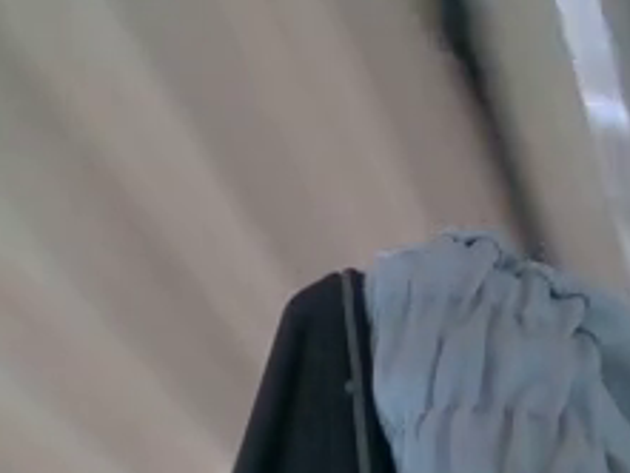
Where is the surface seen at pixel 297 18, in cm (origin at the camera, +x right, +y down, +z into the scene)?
(-1.8, -20.6, 91.8)

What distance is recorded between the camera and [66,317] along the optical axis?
112.0cm

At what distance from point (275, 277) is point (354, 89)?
268 millimetres

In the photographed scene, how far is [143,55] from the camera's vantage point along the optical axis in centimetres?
90.3

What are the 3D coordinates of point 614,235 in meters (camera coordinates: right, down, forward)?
(0.363, 0.000, 1.146)

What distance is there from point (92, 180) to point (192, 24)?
0.706ft

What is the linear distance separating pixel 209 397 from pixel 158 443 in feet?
0.401

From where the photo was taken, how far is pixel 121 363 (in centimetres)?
119.3

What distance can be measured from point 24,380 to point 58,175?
33.7 centimetres

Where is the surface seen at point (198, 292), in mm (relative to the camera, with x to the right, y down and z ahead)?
(-147, 70, 1153)

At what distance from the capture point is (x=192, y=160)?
99.6 cm

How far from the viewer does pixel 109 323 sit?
3.746 ft

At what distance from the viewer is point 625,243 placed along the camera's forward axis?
1.158 metres

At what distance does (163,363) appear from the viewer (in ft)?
3.974

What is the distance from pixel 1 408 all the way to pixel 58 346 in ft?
0.501

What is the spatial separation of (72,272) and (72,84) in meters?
0.246

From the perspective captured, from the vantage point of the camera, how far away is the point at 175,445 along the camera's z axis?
4.405ft

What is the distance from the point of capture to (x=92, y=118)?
37.56 inches
